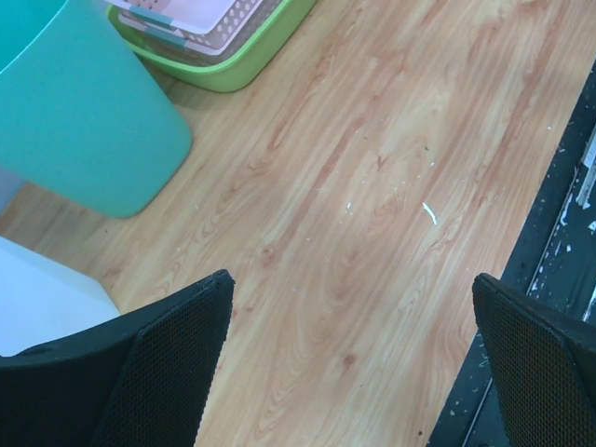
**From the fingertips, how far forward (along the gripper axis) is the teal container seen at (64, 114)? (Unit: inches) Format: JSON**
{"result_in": 10.5}

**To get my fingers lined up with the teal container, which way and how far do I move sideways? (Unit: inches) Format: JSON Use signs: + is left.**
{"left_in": 11.9}

